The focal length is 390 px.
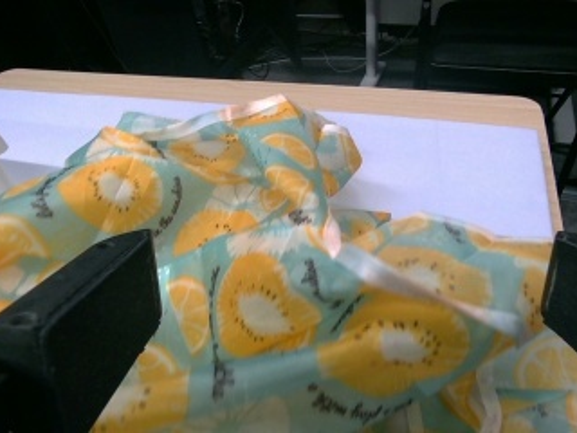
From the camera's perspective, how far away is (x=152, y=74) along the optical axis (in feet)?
5.287

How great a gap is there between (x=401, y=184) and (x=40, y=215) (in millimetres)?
250

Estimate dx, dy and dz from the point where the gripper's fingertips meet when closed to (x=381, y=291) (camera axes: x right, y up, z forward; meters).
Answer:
(0.017, -0.018, 0.024)

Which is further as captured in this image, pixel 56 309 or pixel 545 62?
pixel 545 62

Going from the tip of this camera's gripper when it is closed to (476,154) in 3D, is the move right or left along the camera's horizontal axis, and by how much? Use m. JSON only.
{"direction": "right", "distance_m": 0.150}

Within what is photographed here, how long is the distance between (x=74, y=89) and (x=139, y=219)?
0.447m

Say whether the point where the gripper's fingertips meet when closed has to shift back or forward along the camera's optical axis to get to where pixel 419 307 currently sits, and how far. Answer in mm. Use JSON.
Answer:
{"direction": "forward", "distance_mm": 22}

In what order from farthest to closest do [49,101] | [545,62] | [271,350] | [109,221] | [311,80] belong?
[311,80]
[545,62]
[49,101]
[109,221]
[271,350]

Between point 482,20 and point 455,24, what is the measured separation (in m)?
0.071

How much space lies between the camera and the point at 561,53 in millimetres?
840

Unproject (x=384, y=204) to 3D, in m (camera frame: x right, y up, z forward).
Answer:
(0.077, 0.009, 0.308)

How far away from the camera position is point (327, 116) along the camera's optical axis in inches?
16.10

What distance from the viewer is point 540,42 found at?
34.65 inches

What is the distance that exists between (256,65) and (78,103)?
1.563 metres

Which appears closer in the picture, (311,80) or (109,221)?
(109,221)

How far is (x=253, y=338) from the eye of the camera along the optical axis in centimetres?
14.4

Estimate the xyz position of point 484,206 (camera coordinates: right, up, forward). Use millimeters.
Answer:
(151, 8, 291)

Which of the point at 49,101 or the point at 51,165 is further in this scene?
the point at 49,101

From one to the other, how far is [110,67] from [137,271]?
169.2cm

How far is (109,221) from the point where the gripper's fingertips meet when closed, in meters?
0.127

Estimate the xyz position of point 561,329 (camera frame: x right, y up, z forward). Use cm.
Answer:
(6.1, -2.5, 8.3)

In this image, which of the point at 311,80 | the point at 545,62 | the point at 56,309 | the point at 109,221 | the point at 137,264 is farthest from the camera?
the point at 311,80

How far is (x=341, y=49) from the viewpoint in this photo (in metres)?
1.972

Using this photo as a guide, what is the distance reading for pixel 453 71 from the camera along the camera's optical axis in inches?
36.88

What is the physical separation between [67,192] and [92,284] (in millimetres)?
134

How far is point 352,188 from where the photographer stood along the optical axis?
32.6 cm

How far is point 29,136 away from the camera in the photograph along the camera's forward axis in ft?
1.505
